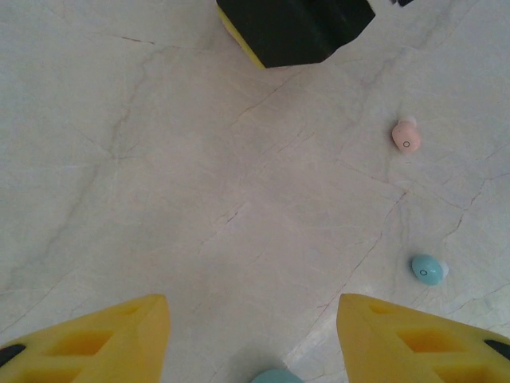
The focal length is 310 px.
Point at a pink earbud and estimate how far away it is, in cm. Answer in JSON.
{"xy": [406, 135], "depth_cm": 21.1}
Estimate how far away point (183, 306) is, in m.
0.166
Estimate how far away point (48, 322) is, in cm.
14.6
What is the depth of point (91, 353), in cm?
6.9
